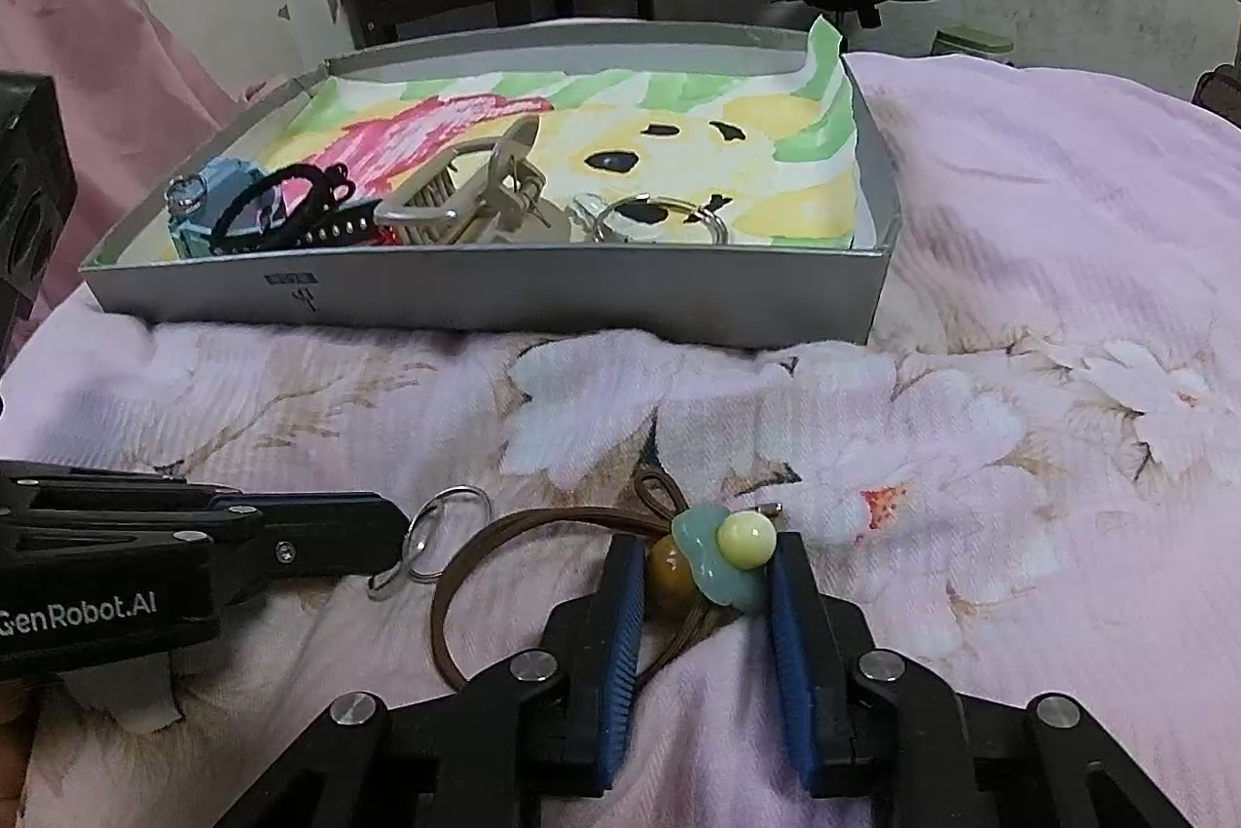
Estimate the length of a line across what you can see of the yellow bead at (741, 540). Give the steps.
Actual size ≈ 1.1 cm
Endpoints: (716, 540), (776, 540)
Size in pixels = 776 - 716 = 60 px
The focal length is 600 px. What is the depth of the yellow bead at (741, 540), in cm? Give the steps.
Depth = focal length * actual size / size in pixels = 600 * 1.1 / 60 = 11.0 cm
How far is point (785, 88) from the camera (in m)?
0.302
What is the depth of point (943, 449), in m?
0.130
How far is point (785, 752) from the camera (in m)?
0.081
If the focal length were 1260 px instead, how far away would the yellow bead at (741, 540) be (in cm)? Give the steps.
Depth = focal length * actual size / size in pixels = 1260 * 1.1 / 60 = 23.1 cm
